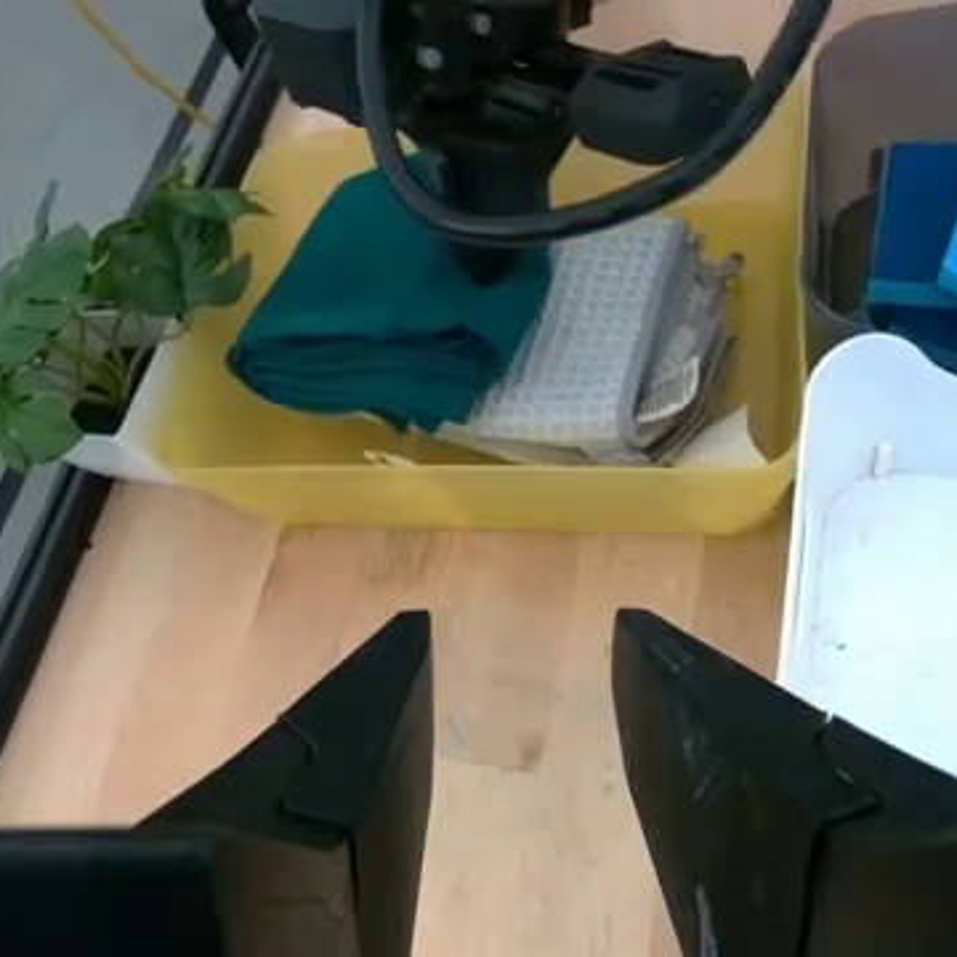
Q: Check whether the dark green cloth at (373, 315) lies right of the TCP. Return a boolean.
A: false
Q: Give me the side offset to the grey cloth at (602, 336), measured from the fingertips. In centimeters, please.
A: 5.2 cm to the right or so.
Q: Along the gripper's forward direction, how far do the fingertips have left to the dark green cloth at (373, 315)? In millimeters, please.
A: 236 mm more.
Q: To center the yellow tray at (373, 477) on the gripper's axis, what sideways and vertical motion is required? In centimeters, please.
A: Move 3.4 cm to the left and 5.2 cm down.
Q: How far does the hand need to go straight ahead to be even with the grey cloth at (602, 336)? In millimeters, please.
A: About 226 mm.
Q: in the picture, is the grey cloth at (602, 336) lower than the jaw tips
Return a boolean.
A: False.
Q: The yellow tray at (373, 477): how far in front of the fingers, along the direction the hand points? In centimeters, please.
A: Around 20.9 cm forward.
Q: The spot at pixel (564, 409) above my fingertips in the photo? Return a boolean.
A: True.
